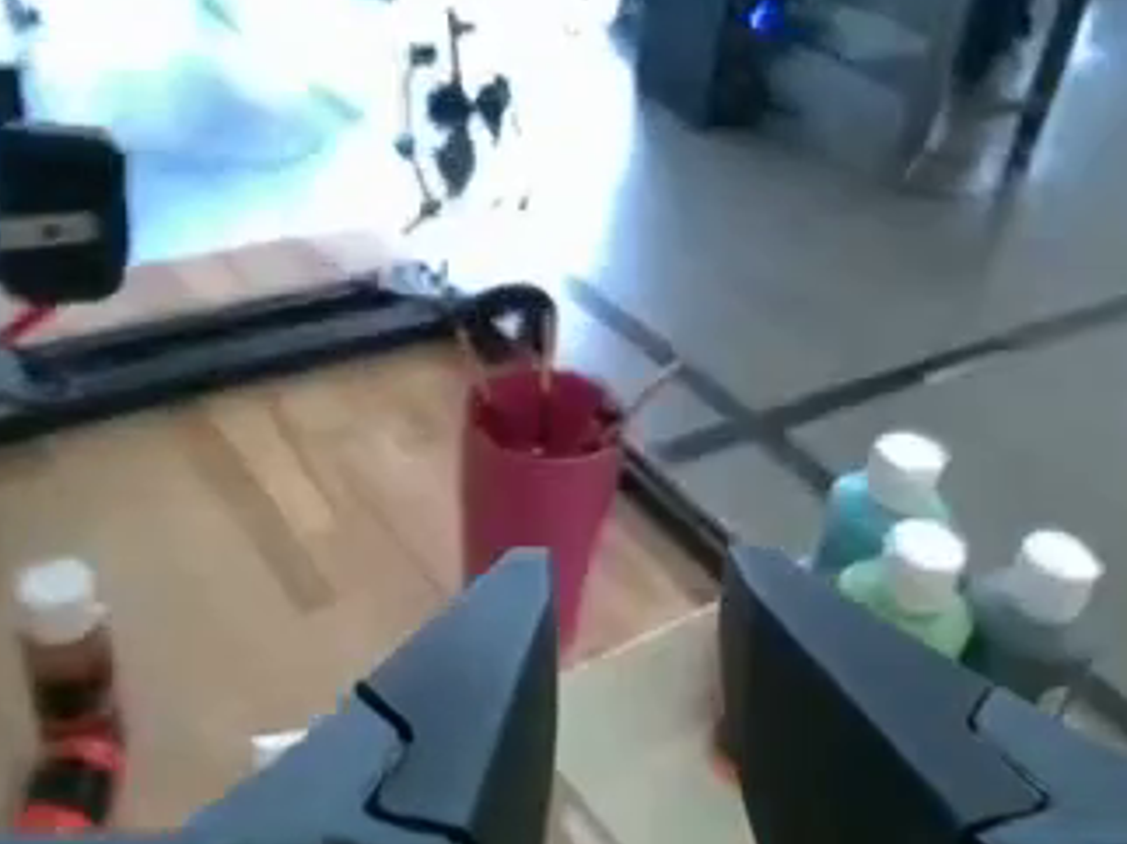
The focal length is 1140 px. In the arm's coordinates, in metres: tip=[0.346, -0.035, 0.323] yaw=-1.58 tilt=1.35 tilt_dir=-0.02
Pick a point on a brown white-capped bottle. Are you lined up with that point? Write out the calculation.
Brown white-capped bottle: pixel (57, 600)
Spot straight below the gripper: below the image
Error right in the image ≈ -0.185 m
Error up in the image ≈ 0.236 m
Image right, in the arm's axes = (cos(yaw), sin(yaw)) = (cos(-1.58), sin(-1.58)) = (-0.009, -1.000)
Image up, in the arm's axes = (-sin(yaw), cos(yaw)) = (1.000, -0.009)
Move = error right · image right + error up · image up = -0.185 · (-0.009, -1.000) + 0.236 · (1.000, -0.009) = (0.238, 0.183) m
Goal = tip + move = (0.346, -0.035) + (0.238, 0.183) = (0.584, 0.148) m
Length of the move = √(0.238² + 0.183²) = 0.300 m
Lined up (within 0.02 m)? 0.300 ≥ 0.02, so no
